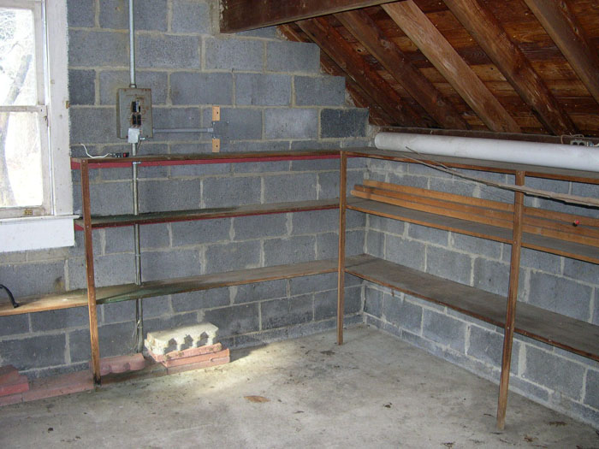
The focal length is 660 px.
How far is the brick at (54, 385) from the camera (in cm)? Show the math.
Edges: (24, 395), (93, 381)
Real size ≈ 36.7 cm
Size in the image = √((93 - 24)² + (395 - 381)²) = 70 px
Distance = focal length · real size / size in the image = 660 · 36.7 / 70 = 346.0 cm
